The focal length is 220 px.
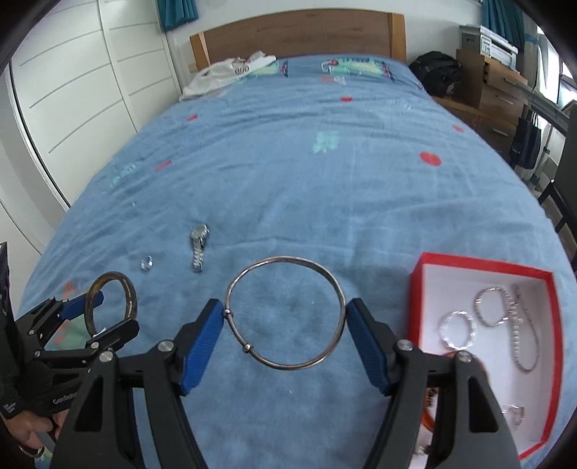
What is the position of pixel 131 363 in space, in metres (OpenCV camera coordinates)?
(-0.060, 0.047, 0.062)

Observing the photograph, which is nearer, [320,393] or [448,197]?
[320,393]

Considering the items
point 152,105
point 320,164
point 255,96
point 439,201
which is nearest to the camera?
point 439,201

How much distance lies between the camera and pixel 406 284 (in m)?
0.186

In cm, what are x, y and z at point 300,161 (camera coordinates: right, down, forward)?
(2.4, -13.1, 33.9)

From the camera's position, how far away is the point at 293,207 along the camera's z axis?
0.883ft

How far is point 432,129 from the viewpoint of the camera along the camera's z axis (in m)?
0.407

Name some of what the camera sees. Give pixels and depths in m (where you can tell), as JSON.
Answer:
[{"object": "crumpled white garment", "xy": [223, 75], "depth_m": 0.983}, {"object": "open red cardboard box", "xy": [483, 265]}, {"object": "silver bangle", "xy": [285, 312]}, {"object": "wooden headboard", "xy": [299, 36]}, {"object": "blue fleece blanket", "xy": [324, 187], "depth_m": 0.288}]

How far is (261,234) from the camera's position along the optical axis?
0.248 m

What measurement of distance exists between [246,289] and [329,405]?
0.130 meters

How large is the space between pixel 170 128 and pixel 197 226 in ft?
1.959

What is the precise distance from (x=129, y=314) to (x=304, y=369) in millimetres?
151

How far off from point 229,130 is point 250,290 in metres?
0.434

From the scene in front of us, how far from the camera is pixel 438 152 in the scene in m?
0.334

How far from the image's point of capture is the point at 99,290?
167 millimetres

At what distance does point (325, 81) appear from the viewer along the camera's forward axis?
76.5 cm

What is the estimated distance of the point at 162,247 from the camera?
0.263 meters

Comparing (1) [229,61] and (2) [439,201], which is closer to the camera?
(2) [439,201]
